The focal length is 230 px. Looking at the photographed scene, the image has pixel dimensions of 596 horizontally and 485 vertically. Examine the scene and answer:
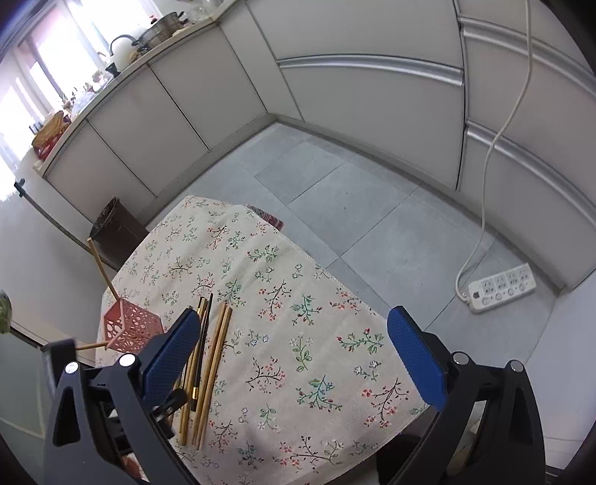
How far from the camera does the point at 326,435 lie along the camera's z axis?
0.628 ft

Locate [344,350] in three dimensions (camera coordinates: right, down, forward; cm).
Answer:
(5.4, 12.5, 24.5)

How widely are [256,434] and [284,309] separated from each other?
17.7cm

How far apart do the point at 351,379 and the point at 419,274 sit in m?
0.39

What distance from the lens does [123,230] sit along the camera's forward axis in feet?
2.93

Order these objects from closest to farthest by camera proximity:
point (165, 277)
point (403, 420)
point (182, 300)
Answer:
1. point (403, 420)
2. point (182, 300)
3. point (165, 277)

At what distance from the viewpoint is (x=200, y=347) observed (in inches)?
12.22

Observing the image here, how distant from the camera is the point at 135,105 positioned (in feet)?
2.55

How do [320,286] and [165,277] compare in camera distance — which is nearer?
[320,286]

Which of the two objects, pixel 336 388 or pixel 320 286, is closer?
pixel 336 388

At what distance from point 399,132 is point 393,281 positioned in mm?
399

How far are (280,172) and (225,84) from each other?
0.62 meters

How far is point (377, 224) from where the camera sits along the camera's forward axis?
2.098 ft

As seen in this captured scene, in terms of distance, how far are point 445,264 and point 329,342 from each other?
418mm

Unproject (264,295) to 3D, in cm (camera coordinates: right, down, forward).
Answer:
(-4.8, 7.6, 32.9)

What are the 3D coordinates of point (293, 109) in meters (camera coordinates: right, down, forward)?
(-0.021, -0.615, 0.947)

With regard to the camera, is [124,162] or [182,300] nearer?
[182,300]

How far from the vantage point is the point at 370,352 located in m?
0.23

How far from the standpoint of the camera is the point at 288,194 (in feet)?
2.79

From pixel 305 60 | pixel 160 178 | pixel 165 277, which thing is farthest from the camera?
pixel 160 178

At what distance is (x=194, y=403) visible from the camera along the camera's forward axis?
0.854 feet

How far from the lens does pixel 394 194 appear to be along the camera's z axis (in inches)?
26.57

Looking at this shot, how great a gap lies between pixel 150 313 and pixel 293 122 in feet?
3.55
